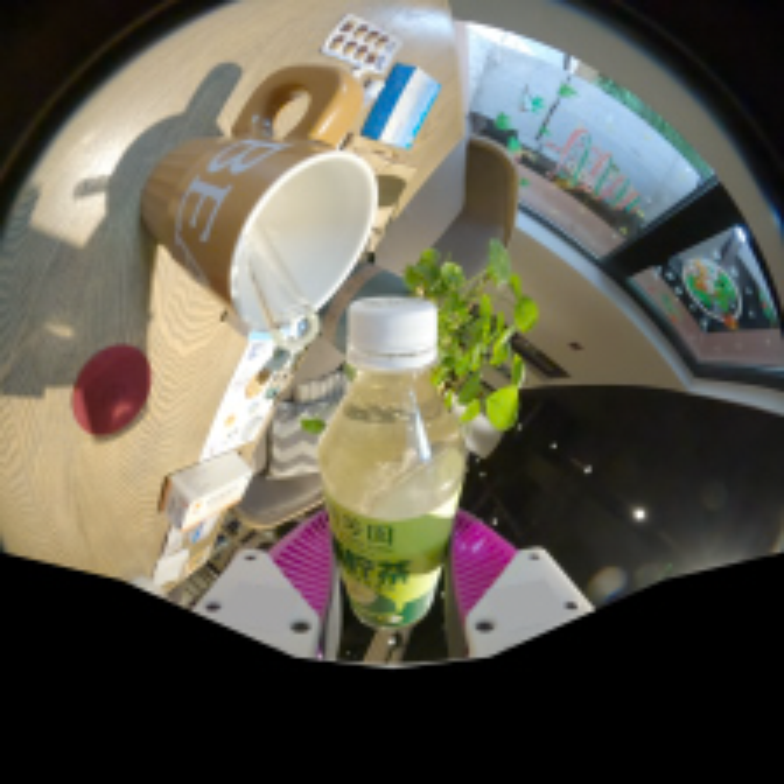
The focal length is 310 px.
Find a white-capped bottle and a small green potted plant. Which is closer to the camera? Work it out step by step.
White-capped bottle: pixel (390, 456), depth: about 8.7 cm
Small green potted plant: pixel (474, 323), depth: about 33.4 cm
Comparison: 8.7 < 33.4
Closer to the camera: white-capped bottle
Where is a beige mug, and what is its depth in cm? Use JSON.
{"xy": [274, 218], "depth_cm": 14.3}
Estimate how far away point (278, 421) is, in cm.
111.6
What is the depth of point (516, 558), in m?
0.090
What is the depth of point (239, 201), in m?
0.076
